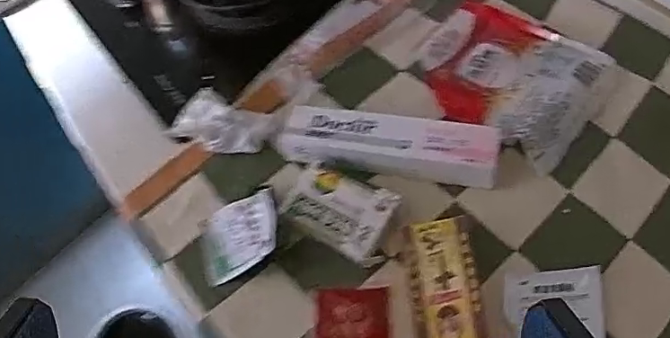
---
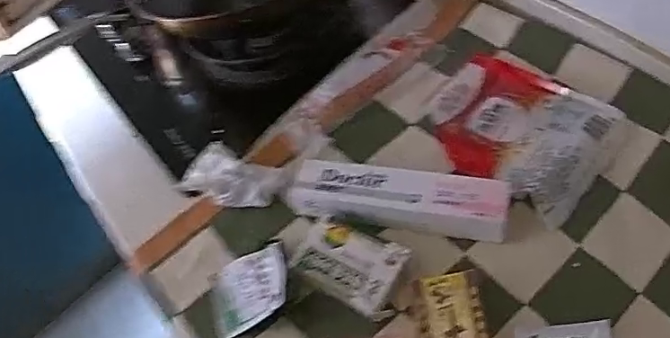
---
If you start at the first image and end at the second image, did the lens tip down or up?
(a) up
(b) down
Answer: (a)
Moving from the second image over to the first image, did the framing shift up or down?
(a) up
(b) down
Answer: (b)
